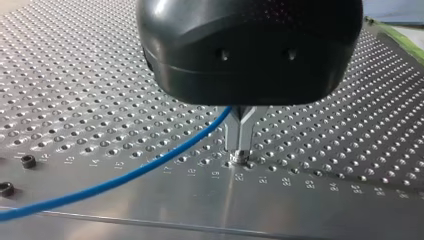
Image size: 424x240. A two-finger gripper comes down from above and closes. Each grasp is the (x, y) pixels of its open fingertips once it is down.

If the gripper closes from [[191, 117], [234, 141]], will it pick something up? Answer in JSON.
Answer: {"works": false, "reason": "off_balance"}

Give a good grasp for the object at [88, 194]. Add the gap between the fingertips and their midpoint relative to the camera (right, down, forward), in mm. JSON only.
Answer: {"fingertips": [[154, 154], [176, 171]], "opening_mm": 28, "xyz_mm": [-42, 28, 256]}

